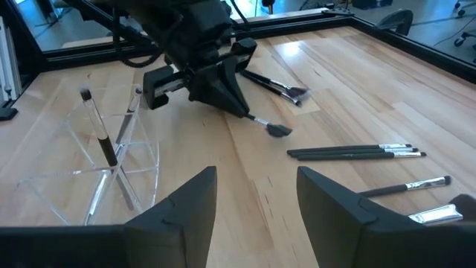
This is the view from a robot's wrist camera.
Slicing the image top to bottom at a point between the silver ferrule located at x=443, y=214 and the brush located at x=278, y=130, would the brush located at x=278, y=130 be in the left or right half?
Left
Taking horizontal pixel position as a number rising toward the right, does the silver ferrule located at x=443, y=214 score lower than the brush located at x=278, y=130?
No
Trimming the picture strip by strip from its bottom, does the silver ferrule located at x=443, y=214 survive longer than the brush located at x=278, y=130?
No
